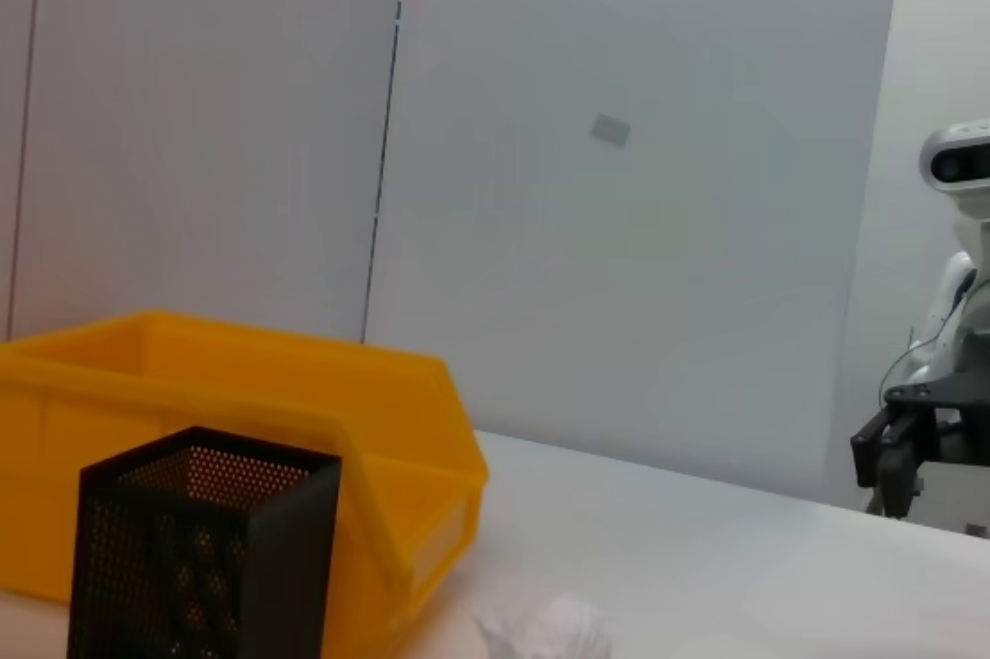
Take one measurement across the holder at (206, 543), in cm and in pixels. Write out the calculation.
Physical span ≈ 9.8 cm
Edge pixels: (75, 538), (330, 559)
Apparent span = √((330 - 75)² + (559 - 538)²) = 256 px
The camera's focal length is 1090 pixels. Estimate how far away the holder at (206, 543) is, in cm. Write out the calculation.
Depth = focal length · physical span / apparent span = 1090 · 9.8 / 256 = 41.7 cm
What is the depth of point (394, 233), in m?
0.93
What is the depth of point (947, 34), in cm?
262.2
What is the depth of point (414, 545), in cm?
49.6
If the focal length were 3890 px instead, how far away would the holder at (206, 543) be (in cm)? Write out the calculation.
Depth = focal length · physical span / apparent span = 3890 · 9.8 / 256 = 148.9 cm
